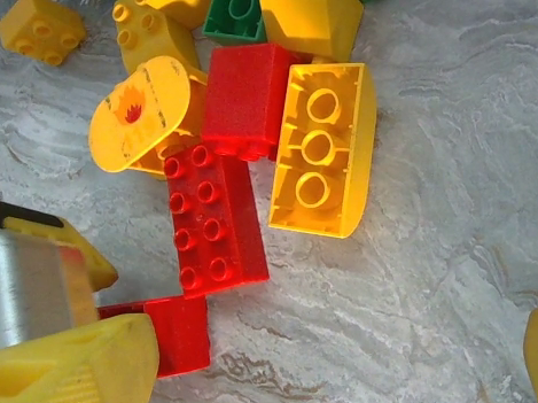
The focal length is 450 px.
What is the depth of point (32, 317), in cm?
9.8
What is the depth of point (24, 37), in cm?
25.2
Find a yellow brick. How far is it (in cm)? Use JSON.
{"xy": [40, 30], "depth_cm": 25.3}
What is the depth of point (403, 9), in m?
0.186
